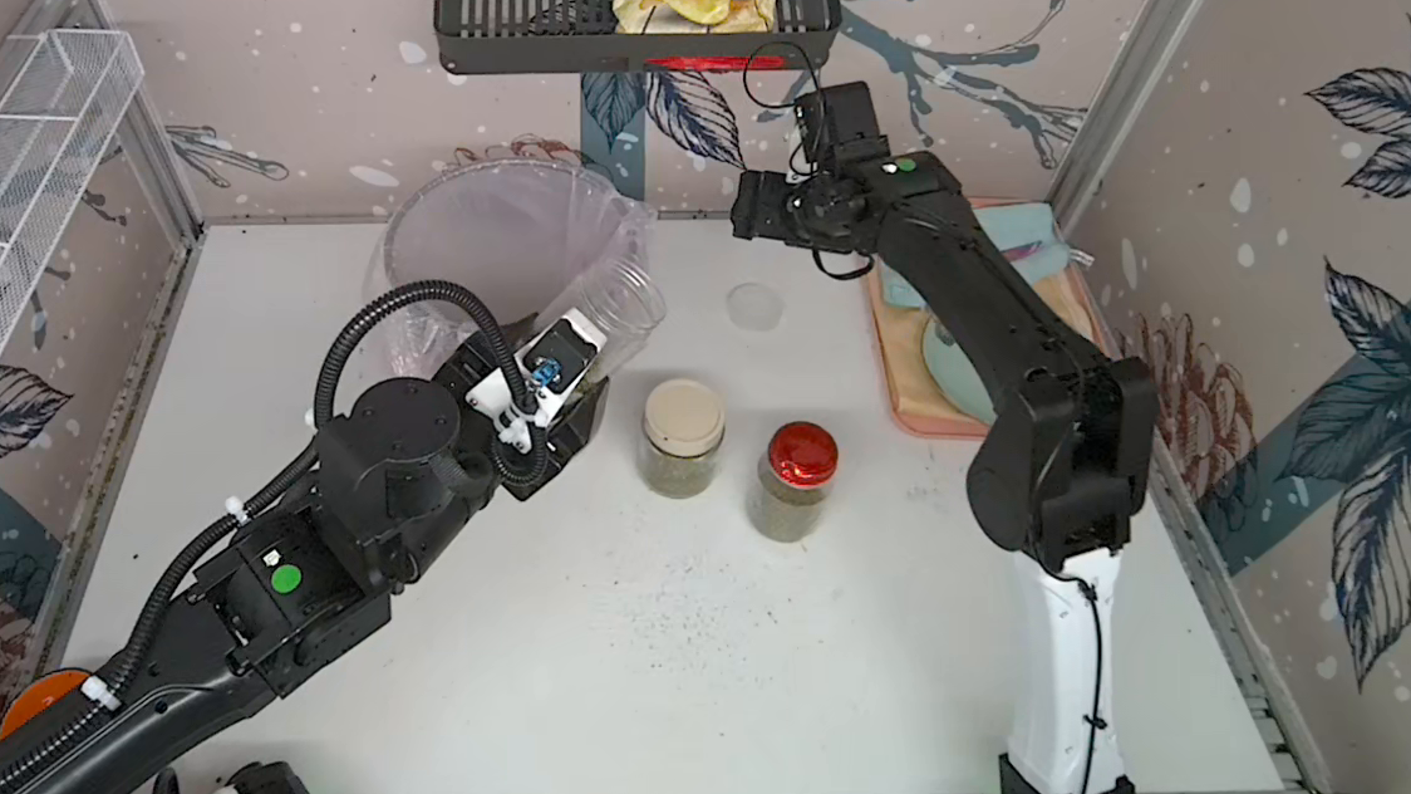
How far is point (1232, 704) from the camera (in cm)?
83.3
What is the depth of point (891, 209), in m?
0.691
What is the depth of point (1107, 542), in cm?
60.2
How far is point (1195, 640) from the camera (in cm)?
87.9
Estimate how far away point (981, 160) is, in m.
1.233
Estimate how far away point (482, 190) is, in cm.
92.7
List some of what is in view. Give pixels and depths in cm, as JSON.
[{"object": "clear plastic jar lid", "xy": [752, 307], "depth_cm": 115.4}, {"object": "jar with red lid", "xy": [794, 480], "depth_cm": 84.9}, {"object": "jar with beige lid", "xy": [683, 424], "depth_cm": 90.1}]
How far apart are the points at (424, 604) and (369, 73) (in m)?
0.633
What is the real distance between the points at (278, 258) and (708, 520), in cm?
68.7
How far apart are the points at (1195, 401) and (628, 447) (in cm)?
63.6
